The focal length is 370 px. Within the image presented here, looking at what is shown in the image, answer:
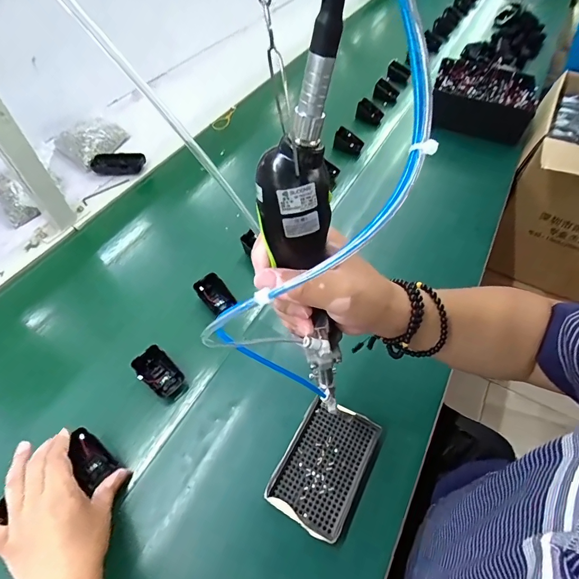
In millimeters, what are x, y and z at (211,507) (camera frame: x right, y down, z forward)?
(-106, 297, 508)

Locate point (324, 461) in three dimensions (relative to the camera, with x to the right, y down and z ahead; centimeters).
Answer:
(4.4, 21.4, 46.0)

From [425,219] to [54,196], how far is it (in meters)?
0.909

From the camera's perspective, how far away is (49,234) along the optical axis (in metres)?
0.686

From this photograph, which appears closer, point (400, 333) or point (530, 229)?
point (400, 333)

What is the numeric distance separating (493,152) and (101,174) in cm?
92.1

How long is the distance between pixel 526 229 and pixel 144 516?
985mm

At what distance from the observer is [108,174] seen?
773 mm

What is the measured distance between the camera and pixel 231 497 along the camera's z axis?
51.8cm

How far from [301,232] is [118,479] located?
0.391m

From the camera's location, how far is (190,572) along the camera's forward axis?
473 millimetres

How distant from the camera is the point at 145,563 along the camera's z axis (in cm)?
45.8

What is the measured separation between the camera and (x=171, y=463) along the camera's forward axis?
465mm

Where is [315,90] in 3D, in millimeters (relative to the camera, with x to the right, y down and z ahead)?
(14, -103, 186)

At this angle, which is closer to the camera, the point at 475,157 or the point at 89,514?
the point at 89,514

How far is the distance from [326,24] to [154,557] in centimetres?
57.6

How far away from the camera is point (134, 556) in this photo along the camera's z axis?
1.489 ft

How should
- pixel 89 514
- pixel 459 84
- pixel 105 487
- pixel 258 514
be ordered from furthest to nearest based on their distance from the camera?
pixel 459 84
pixel 258 514
pixel 105 487
pixel 89 514

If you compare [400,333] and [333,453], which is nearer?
[400,333]

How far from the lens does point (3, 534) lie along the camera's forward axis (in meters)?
0.359

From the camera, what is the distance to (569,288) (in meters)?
0.974

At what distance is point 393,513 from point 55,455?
445 millimetres

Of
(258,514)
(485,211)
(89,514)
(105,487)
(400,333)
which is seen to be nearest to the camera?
(400,333)
